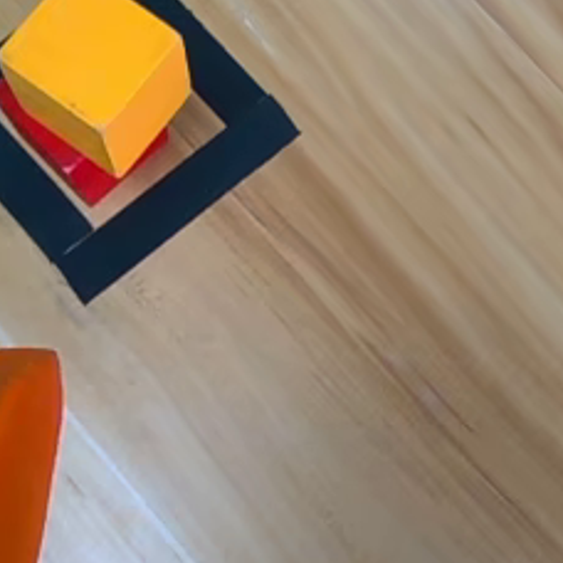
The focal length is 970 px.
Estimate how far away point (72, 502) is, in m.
0.336
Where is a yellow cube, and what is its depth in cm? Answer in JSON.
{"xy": [92, 65], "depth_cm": 28.1}
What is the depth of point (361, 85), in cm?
36.8
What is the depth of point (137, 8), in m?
0.285
